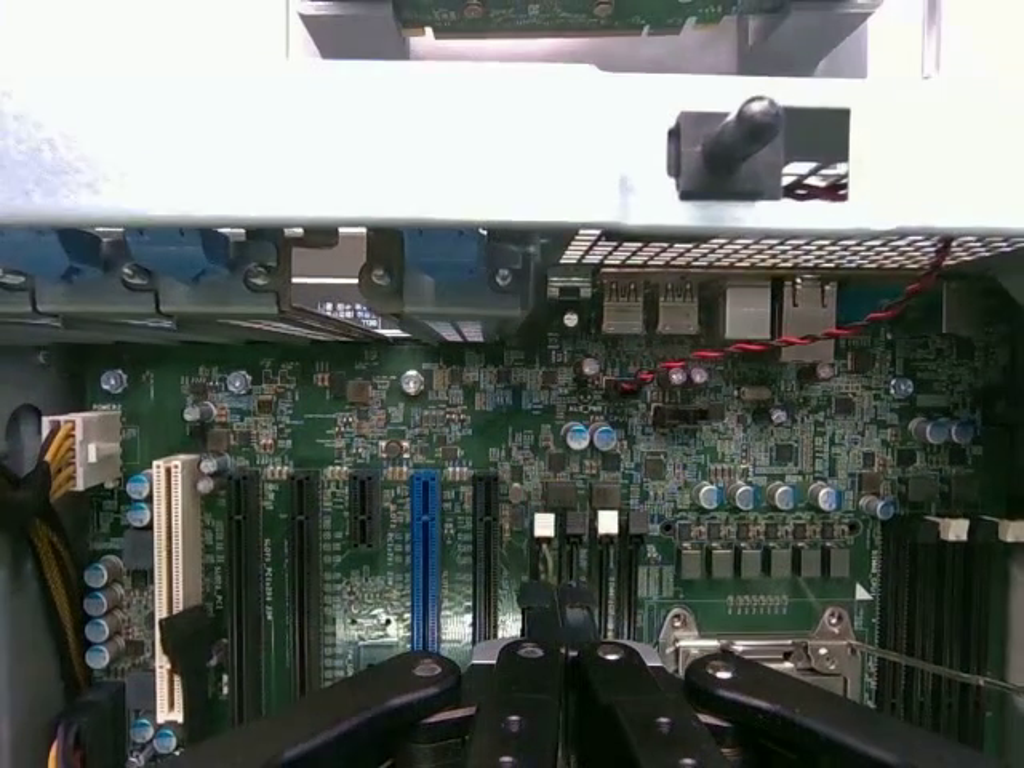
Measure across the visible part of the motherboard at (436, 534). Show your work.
Real span: about 27.6 cm
Opposite edges: (93, 545), (891, 520)
Span in the image = sqrt((891 - 93)^2 + (545 - 520)^2) = 798 px
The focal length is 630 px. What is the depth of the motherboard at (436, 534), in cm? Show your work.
Depth = focal length * real span / span in the image = 630 * 27.6 / 798 = 21.8 cm
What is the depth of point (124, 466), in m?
0.21
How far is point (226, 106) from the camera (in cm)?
6.3
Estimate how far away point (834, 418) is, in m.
0.22
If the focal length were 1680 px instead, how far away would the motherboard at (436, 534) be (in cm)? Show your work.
Depth = focal length * real span / span in the image = 1680 * 27.6 / 798 = 58.1 cm
